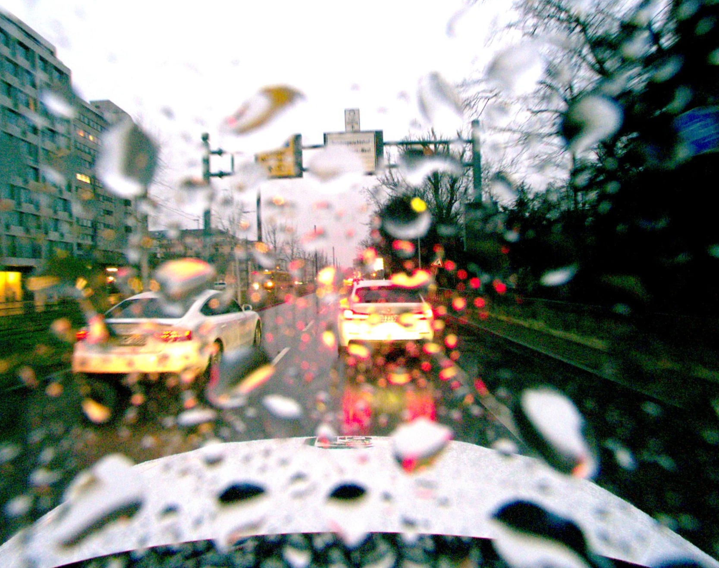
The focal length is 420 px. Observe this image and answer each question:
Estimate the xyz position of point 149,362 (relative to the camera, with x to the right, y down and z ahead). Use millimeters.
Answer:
(-2435, 899, 4693)

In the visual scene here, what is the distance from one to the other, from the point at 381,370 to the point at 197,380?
3079mm

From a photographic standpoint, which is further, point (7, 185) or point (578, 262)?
point (7, 185)

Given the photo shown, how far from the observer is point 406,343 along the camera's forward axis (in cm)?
719

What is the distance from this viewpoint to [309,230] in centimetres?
1694

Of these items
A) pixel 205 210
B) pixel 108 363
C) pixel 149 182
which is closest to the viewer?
pixel 108 363

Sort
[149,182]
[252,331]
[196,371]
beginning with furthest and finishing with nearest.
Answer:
[149,182], [252,331], [196,371]

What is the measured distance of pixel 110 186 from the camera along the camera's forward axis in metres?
11.4

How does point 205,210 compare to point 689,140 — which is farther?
point 205,210

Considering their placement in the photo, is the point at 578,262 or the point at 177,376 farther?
the point at 578,262

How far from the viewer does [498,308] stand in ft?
44.2

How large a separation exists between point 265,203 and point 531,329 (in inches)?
426

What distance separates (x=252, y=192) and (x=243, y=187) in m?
0.40

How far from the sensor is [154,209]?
11824mm

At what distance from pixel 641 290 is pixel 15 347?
14.8m

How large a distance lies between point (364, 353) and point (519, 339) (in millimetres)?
4436

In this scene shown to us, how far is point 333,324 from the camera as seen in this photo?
7.20m

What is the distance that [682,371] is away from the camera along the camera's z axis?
6.13m

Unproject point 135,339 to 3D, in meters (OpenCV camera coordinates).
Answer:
(-2.63, 0.64, 4.72)

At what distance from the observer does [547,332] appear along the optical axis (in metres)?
10.1

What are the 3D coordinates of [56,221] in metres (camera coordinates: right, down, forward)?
(-39.11, -7.89, 51.17)

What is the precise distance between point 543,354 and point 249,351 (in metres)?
5.63

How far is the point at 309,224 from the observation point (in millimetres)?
16881
